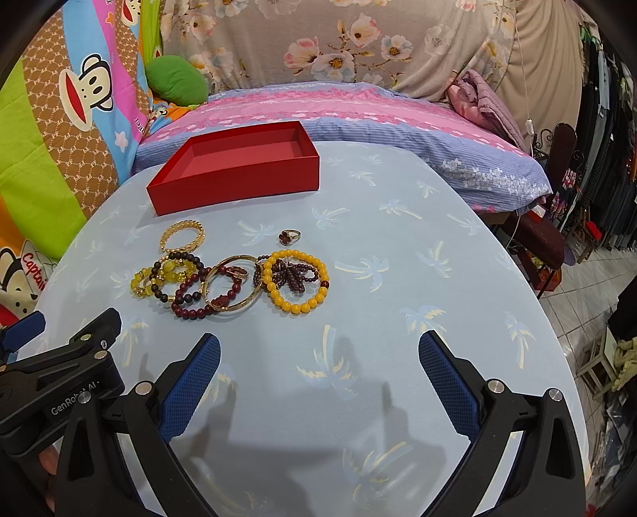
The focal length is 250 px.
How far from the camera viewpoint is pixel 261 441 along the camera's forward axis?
0.413 feet

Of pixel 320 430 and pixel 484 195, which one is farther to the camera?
pixel 484 195

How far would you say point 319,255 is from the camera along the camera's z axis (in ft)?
0.788

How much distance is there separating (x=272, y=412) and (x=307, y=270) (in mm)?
126

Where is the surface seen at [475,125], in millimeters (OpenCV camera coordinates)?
(699, -643, 810)

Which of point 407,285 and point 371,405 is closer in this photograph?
point 371,405

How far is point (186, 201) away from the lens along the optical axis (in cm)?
29.2

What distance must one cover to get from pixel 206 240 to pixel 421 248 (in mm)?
237

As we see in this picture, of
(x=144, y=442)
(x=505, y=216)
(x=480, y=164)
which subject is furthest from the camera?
(x=505, y=216)

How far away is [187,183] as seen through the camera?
0.274 metres

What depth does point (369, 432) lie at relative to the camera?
131 millimetres

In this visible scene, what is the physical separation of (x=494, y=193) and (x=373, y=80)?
37.03 inches

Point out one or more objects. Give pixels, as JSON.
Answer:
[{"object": "small ring", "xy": [290, 237]}, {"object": "orange bead bracelet", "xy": [297, 280]}]

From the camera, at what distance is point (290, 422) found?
136mm

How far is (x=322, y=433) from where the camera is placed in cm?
13.1

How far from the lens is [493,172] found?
506 mm

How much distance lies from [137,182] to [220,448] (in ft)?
1.721

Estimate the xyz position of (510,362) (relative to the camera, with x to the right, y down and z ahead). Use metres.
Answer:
(0.164, 0.081, 0.153)
